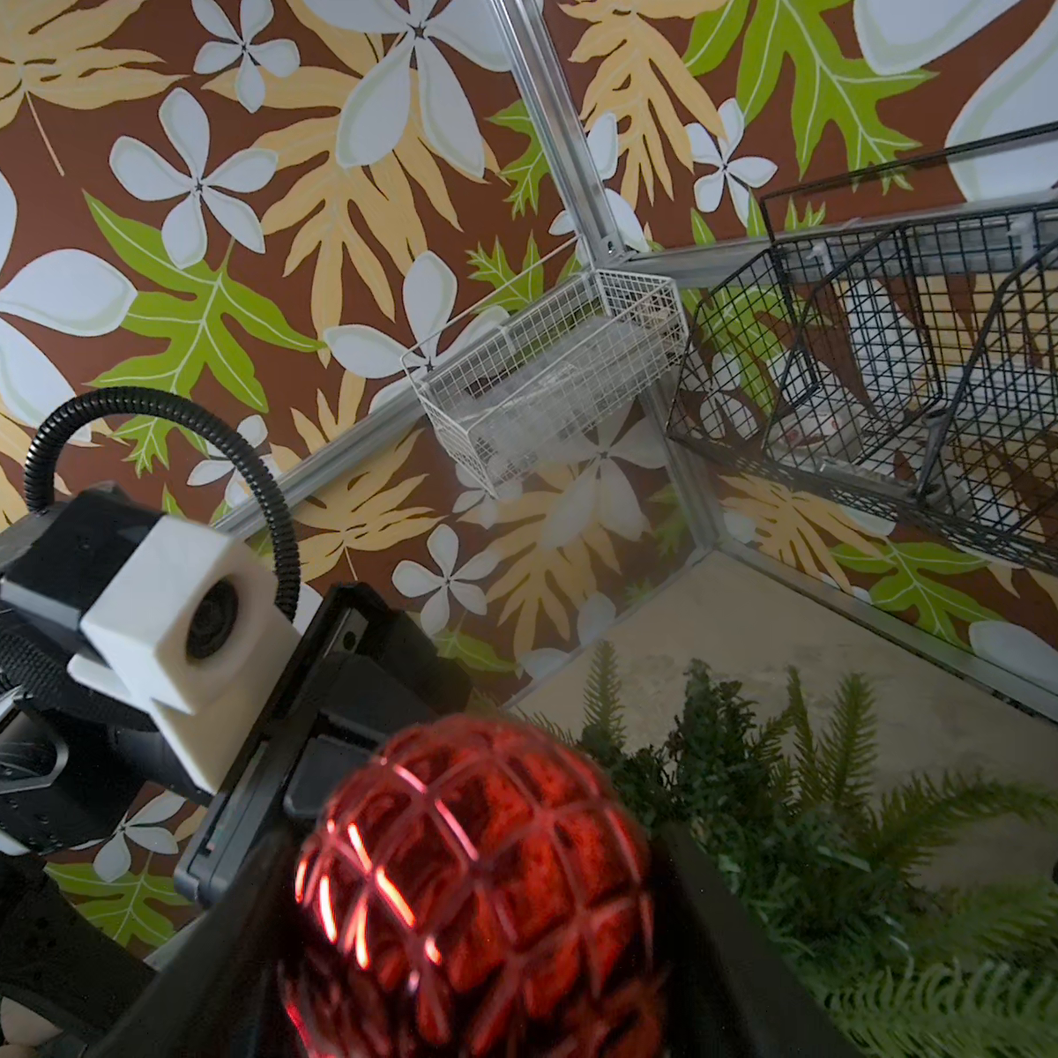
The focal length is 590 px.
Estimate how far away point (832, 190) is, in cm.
43.7
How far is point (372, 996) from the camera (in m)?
0.066
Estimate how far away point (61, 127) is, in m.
0.539
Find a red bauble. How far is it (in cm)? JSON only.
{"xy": [473, 897], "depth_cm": 6.7}
